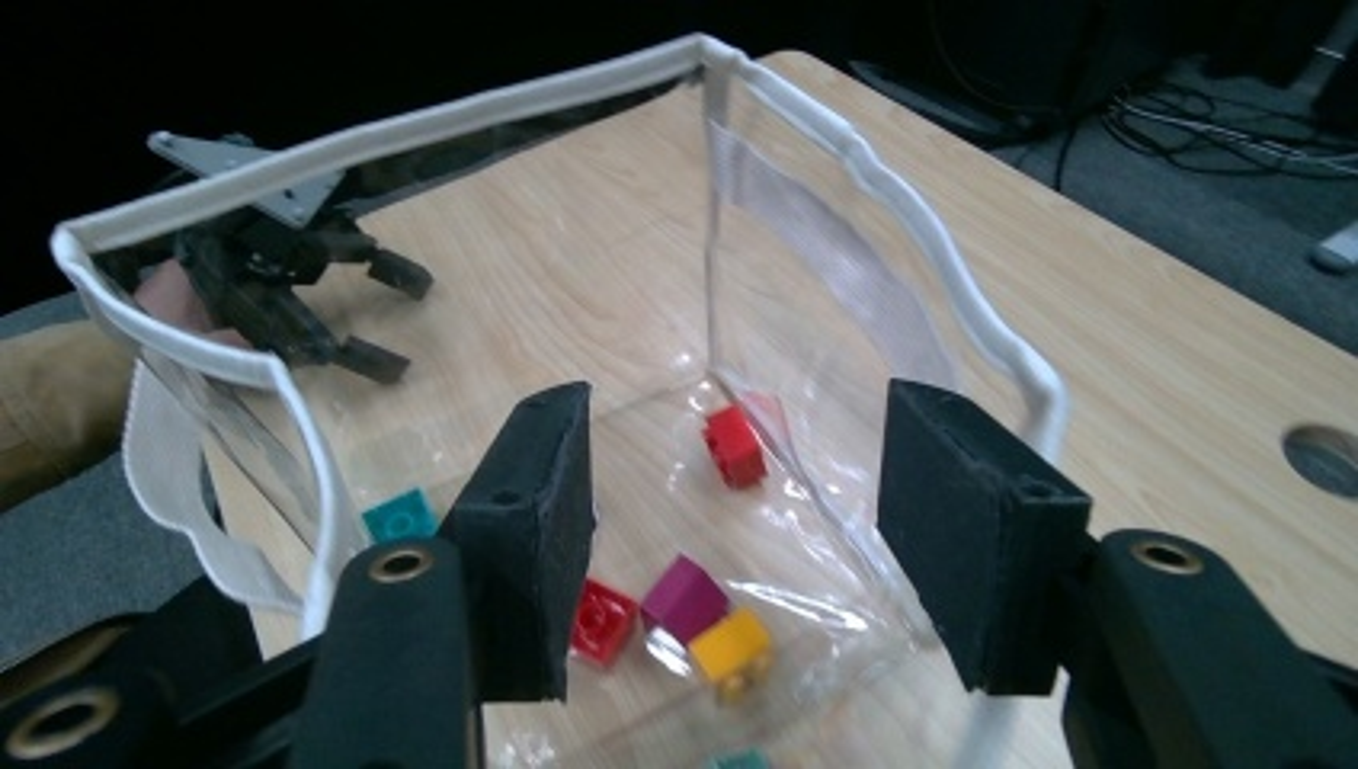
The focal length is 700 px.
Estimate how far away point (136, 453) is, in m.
0.213
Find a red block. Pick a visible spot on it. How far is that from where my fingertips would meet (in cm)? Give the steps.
Where the fingertips would meet: pixel (732, 425), depth ~ 11.2 cm
Red block: pixel (728, 434), depth ~ 36.0 cm
Forward = object depth - fingertip depth = 36.0 - 11.2 = 24.8 cm
Right of the fingertips ~ 1.7 cm
Down from the fingertips ~ 1.9 cm
Straight-line distance = sqrt(forward**2 + right**2 + down**2) = sqrt(24.8**2 + 1.7**2 + 1.9**2) = 24.9 cm
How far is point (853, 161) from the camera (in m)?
0.225
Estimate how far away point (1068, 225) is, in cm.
50.4
